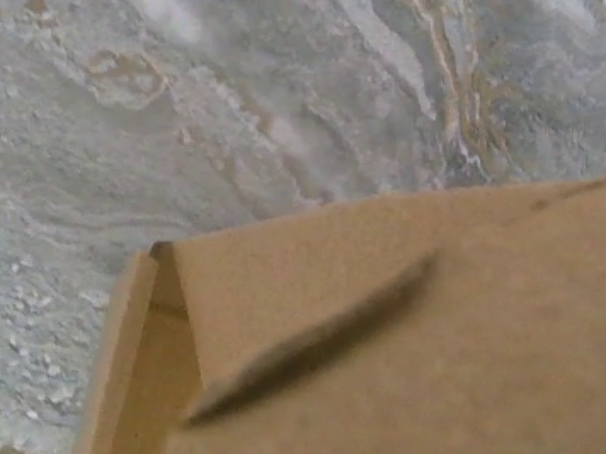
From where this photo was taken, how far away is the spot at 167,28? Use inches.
In this image, the depth of the spot at 167,28 is roughly 7.9 in.

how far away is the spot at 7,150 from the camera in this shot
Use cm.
Seen from the camera, the spot at 7,150 lies at a depth of 18.7 cm.

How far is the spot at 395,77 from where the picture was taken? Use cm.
From the lens, the spot at 395,77 is about 23.1 cm away.

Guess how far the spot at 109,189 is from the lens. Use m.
The depth of the spot at 109,189 is 0.198 m.

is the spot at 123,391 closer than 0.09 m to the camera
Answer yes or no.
no

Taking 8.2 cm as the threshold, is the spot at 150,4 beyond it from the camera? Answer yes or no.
yes

